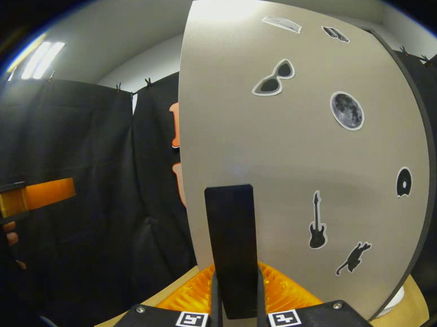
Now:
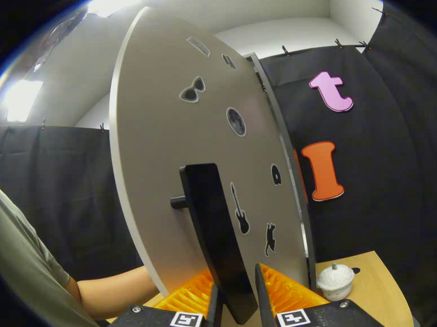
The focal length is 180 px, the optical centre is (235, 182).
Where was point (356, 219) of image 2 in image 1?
hidden
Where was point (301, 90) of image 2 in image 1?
hidden
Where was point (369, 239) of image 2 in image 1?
hidden
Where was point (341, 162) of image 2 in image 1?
hidden
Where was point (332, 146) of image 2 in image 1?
hidden
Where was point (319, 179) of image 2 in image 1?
hidden
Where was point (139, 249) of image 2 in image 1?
moved
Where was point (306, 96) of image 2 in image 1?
hidden
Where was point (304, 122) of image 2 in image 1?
hidden
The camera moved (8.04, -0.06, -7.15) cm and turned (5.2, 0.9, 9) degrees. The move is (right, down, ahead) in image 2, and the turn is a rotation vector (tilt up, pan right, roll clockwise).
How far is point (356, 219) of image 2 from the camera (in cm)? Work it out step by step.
In image 1: hidden, so can't triangulate
Depth by eye ≈ 60.0 cm
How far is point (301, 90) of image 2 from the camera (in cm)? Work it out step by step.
In image 1: hidden, so can't triangulate
Depth by eye ≈ 62.4 cm
